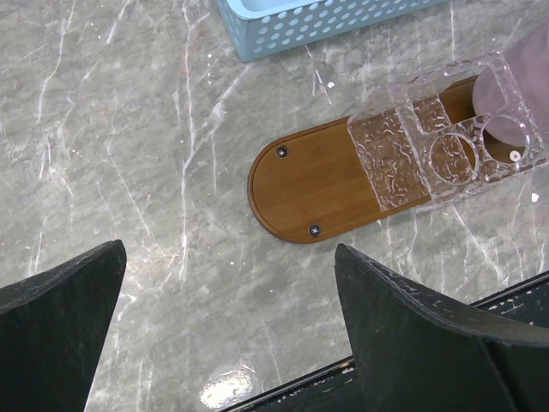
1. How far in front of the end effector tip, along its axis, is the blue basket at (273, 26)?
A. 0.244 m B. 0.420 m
A
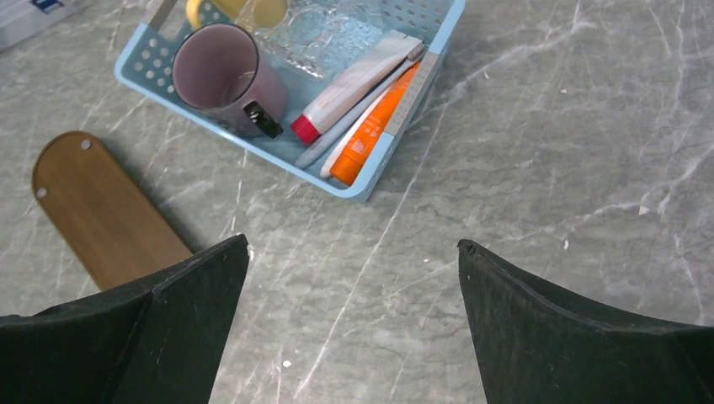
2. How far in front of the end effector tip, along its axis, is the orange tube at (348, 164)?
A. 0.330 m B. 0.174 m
B
